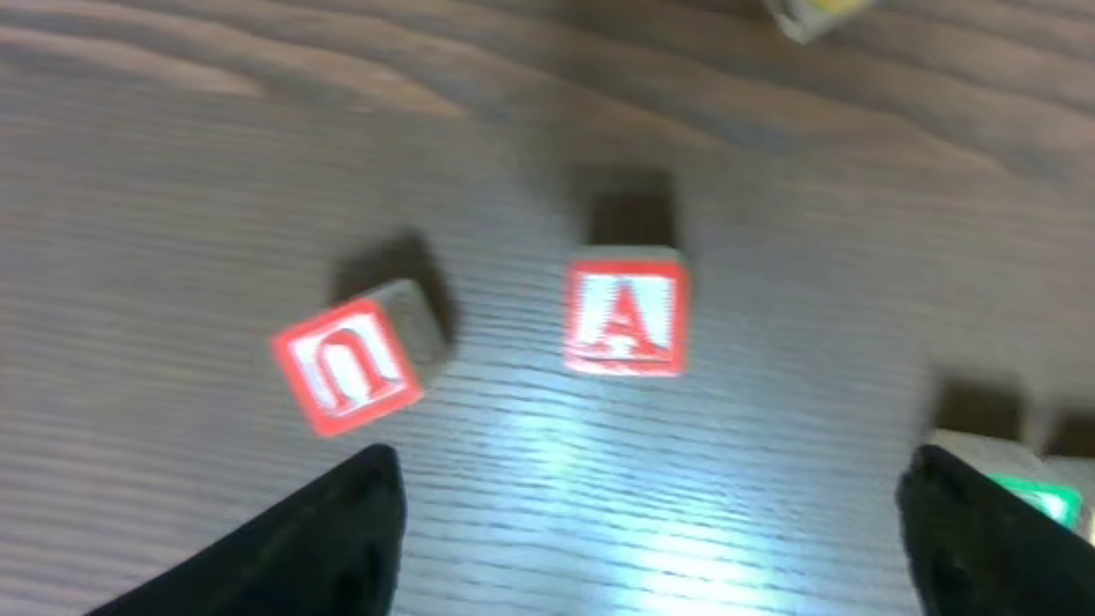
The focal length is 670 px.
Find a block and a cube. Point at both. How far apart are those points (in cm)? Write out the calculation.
Block: at (359, 353), depth ≈ 17.2 cm
Cube: at (627, 280), depth ≈ 17.0 cm
Difference in the image plane ≈ 7.2 cm
Depth difference = 17.2 - 17.0 = 0.2 cm
Distance = sqrt(difference in the image plane^2 + depth difference^2) = sqrt(7.2^2 + 0.2^2) = 7.2 cm
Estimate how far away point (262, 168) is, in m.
0.198
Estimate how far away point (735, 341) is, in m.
0.203
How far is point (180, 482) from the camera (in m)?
0.209
